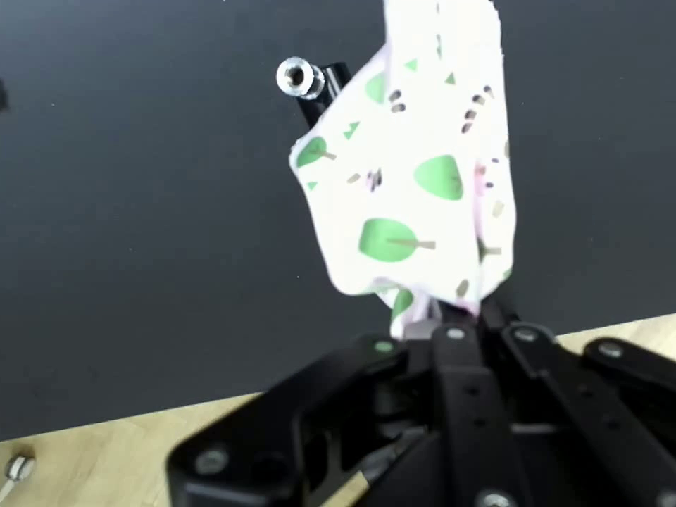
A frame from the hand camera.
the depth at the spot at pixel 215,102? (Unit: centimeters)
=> 48 cm
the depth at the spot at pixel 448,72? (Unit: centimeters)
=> 16 cm
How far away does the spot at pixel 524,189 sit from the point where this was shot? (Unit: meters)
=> 0.50 m
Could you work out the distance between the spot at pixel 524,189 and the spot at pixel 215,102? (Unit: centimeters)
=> 30 cm
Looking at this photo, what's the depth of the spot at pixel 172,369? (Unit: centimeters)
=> 58 cm
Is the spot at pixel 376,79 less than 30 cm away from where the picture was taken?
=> yes
